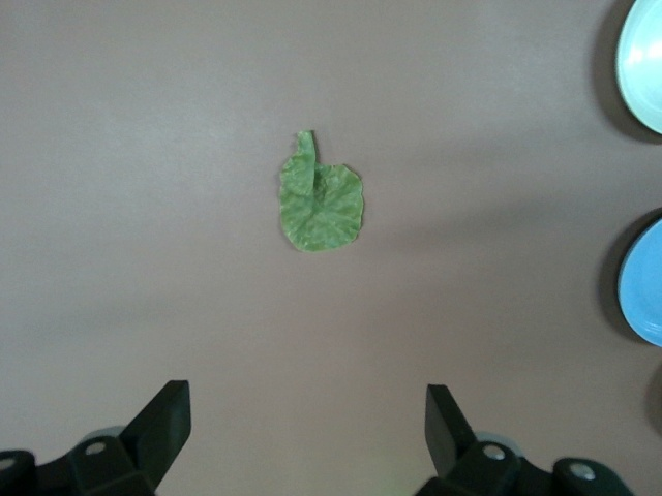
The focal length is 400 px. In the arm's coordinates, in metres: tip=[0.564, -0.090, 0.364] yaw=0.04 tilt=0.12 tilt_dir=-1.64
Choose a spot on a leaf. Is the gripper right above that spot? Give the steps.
Leaf: at (321, 195)
Going straight down, the gripper lands at: (329, 243)
Gap right in the picture ~ -0.010 m
Gap up in the picture ~ 0.059 m
Picture right, in the arm's axes = (cos(yaw), sin(yaw)) = (cos(0.04), sin(0.04)) = (0.999, 0.040)
Picture up, in the arm's axes = (-sin(yaw), cos(yaw)) = (-0.040, 0.999)
Move = gap right * picture right + gap up * picture up = -0.010 * (0.999, 0.040) + 0.059 * (-0.040, 0.999) = (-0.012, 0.059) m
Target = tip + move = (0.564, -0.090) + (-0.012, 0.059) = (0.552, -0.031) m
Distance to move = sqrt((-0.012)**2 + 0.059**2) = 0.060 m
Lined up (within 0.02 m)? 0.060 >= 0.02, so no
